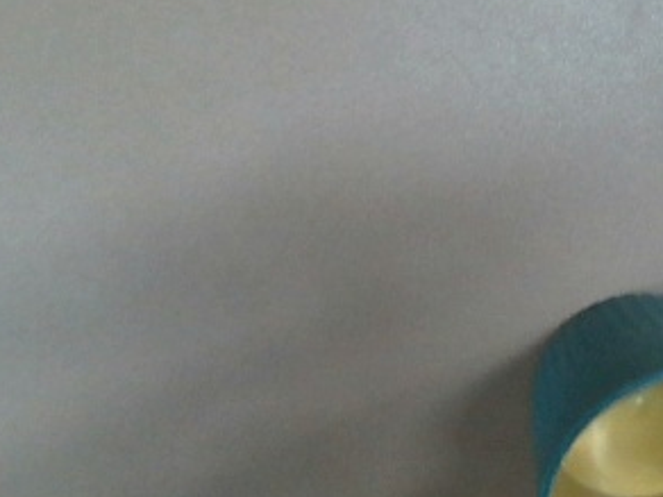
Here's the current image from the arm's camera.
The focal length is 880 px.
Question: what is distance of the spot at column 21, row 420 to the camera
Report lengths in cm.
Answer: Around 33.2 cm.

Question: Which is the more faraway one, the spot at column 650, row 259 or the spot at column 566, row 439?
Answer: That would be the spot at column 650, row 259.

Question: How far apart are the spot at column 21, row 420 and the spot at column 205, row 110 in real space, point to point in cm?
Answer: Just about 13.0 cm.

